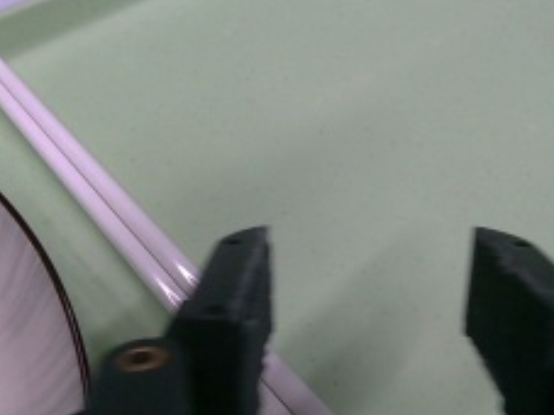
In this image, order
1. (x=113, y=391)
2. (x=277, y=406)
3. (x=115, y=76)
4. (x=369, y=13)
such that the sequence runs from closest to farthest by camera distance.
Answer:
(x=113, y=391), (x=277, y=406), (x=115, y=76), (x=369, y=13)

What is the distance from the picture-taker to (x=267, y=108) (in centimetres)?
17.4

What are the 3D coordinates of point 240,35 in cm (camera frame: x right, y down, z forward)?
(-1.2, -6.0, 18.9)

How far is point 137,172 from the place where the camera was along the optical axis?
0.156 metres

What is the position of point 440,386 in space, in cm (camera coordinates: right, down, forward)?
(4.2, 4.6, 13.1)

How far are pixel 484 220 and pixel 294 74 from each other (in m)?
0.080

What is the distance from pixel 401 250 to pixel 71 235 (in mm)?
89

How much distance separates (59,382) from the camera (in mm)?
100

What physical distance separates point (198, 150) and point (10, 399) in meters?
0.083

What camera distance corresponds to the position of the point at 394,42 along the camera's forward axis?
0.646 feet

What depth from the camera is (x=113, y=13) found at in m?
0.184

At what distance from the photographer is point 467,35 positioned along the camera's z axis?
8.05 inches

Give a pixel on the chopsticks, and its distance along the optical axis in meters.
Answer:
(101, 196), 0.148 meters

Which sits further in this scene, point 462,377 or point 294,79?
point 294,79

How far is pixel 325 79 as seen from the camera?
18.4 centimetres

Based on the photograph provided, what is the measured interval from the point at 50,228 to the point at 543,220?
0.144 metres

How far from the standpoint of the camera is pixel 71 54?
0.575 ft

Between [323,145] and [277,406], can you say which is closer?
[277,406]
